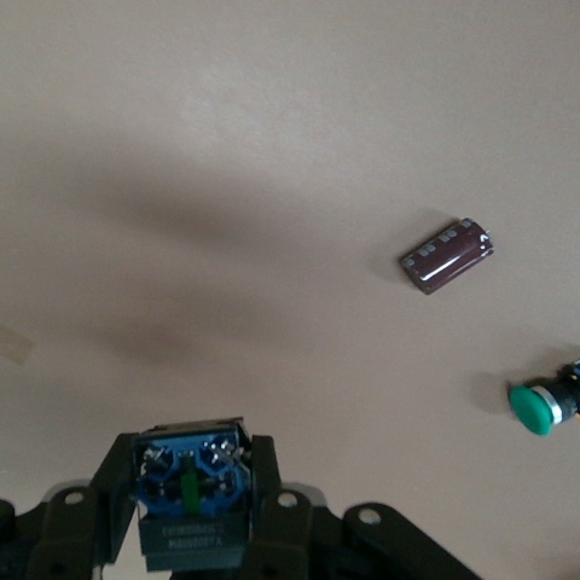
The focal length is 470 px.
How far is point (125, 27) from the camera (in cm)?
29.0
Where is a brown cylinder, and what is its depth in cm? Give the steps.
Pixel: (445, 255)
Endpoints: (410, 279), (483, 230)
Apparent span = √((483 - 410)² + (279 - 230)²) = 88 px
True span ≈ 5.5 cm
Depth = focal length × true span / apparent span = 470 × 5.5 / 88 = 29.4 cm
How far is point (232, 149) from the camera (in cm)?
31.1
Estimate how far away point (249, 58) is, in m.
0.295
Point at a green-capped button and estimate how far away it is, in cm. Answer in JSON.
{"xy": [561, 398], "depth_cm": 33.8}
